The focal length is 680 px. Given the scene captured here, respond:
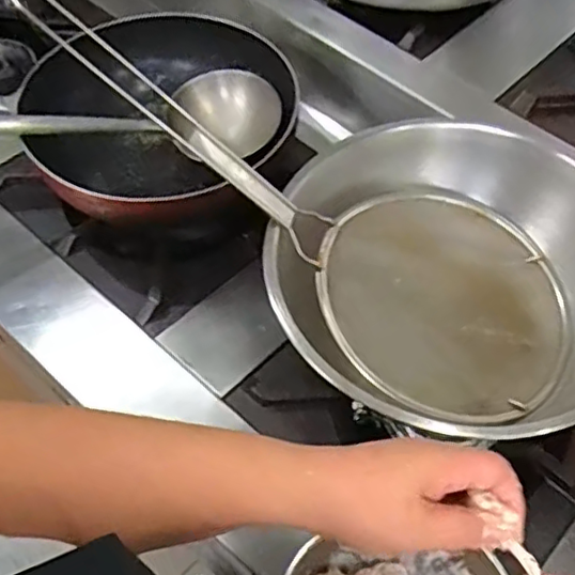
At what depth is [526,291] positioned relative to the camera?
64.8 centimetres

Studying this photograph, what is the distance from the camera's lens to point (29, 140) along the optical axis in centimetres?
69.6

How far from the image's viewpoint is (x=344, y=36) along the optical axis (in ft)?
2.650

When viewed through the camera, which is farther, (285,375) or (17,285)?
(17,285)

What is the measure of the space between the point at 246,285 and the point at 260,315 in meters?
0.039

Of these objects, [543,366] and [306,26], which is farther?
[306,26]

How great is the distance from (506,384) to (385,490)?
11.90 inches

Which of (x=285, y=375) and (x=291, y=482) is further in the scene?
(x=285, y=375)

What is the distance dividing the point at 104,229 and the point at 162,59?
242mm

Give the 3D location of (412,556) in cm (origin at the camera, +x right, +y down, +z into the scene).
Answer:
(9.7, 20.9, 51.4)

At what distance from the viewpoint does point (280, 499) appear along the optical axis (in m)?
0.340

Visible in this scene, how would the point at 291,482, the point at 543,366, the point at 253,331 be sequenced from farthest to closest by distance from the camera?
the point at 253,331 → the point at 543,366 → the point at 291,482

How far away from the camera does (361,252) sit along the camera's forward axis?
623 millimetres

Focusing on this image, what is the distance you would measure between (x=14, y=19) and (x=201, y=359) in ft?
2.216

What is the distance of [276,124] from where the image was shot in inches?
29.22

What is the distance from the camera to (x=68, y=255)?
73.4cm

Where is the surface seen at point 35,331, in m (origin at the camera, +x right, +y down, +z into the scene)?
(-0.248, 0.045, 0.691)

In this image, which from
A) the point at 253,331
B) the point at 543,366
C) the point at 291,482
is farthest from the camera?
the point at 253,331

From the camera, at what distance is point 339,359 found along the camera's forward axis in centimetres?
56.0

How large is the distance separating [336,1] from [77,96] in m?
0.310

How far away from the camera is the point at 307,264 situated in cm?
58.8

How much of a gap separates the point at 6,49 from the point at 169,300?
53.9 centimetres

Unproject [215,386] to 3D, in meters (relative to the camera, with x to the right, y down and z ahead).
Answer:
(-0.067, 0.093, 0.636)
